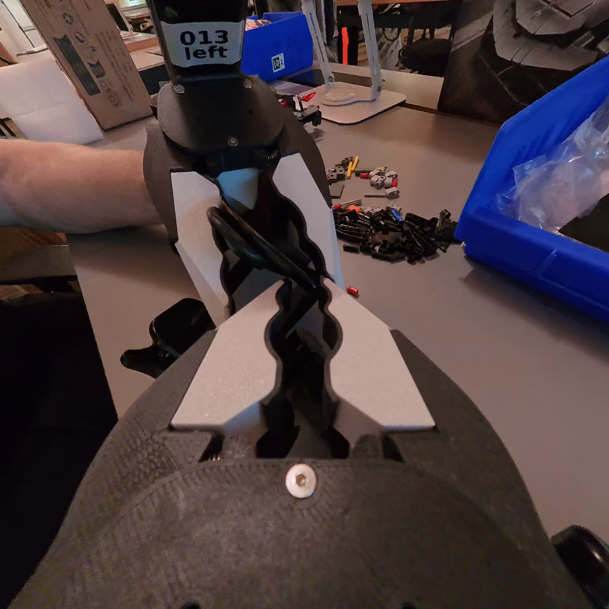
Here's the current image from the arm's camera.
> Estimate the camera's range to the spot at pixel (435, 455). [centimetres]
Approx. 5.7 centimetres.
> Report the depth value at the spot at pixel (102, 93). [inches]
Approx. 21.5 inches.
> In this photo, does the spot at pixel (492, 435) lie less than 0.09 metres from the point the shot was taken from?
Yes.
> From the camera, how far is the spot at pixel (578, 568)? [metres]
Approx. 0.093 metres.
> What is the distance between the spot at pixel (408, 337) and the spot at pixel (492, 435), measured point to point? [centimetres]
Approx. 13.8 centimetres.
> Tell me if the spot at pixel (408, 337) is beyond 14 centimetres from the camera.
Yes.
